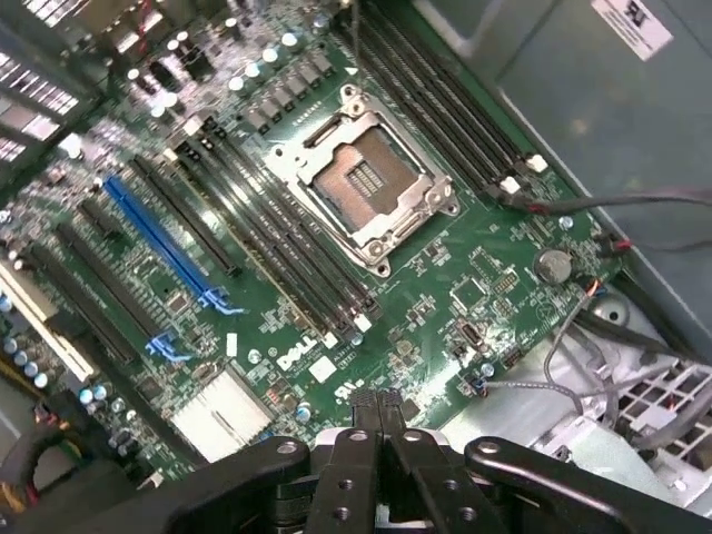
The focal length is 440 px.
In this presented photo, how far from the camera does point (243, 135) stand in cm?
26.5

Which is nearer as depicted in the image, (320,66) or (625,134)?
(625,134)

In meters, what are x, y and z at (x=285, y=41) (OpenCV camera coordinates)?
(-0.041, -0.137, 0.258)

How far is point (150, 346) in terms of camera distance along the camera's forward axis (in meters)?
0.25

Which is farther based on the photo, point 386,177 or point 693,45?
point 386,177

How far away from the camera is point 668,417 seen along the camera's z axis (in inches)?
9.15

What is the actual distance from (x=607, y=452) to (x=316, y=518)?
0.17 metres

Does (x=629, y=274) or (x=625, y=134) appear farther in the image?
(x=629, y=274)

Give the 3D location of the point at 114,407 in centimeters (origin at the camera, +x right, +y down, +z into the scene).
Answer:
(-14.6, 8.2, 26.4)

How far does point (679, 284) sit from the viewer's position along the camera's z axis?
0.25 meters

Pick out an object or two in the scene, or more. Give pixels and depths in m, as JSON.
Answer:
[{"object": "empty processor socket", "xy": [366, 184], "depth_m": 0.264}, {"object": "motherboard", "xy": [446, 299], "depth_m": 0.266}]

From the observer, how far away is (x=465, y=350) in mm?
261

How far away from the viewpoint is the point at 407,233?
26.0cm

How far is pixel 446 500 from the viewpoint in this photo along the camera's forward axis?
0.08m

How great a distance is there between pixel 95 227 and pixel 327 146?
145 millimetres

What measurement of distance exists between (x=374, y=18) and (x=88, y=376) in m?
0.27

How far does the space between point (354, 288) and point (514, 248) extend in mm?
101

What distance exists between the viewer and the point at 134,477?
0.26 metres
